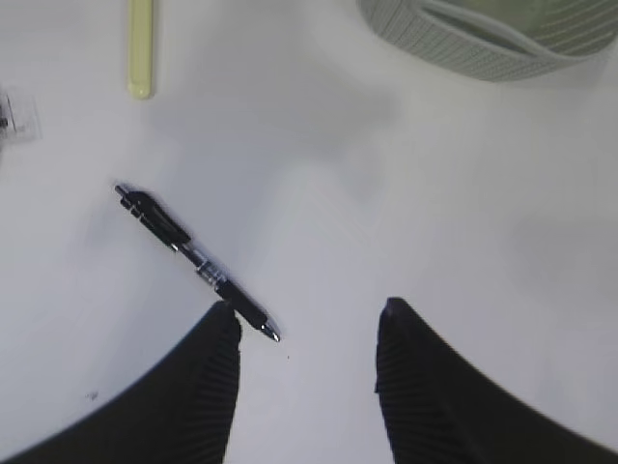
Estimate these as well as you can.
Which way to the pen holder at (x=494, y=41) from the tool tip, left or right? Right.
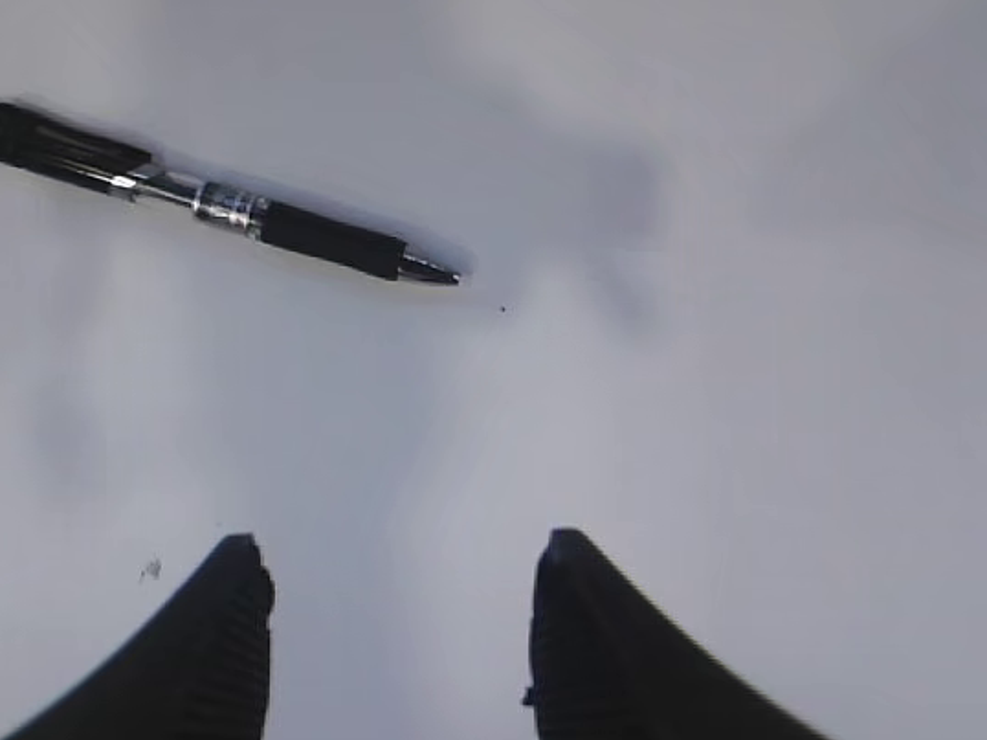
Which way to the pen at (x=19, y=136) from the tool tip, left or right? Left.
